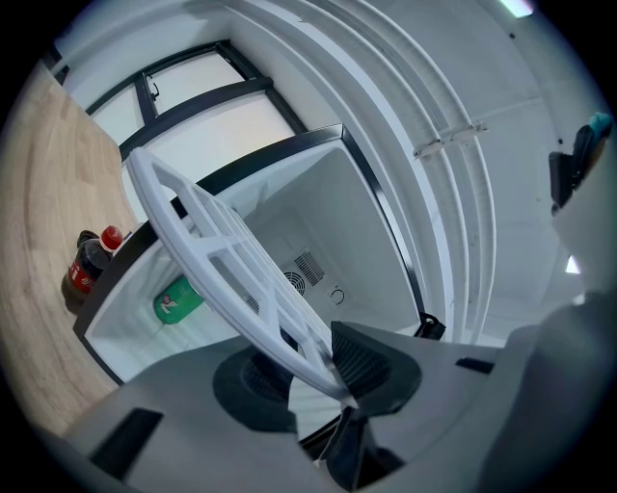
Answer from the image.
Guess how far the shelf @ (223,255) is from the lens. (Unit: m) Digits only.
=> 0.066
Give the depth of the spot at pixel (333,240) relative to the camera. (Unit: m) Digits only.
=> 0.318
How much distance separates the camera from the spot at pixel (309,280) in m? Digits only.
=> 0.369
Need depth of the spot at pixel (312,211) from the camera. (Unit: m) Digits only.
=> 0.304
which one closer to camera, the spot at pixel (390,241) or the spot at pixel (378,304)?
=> spot at pixel (390,241)
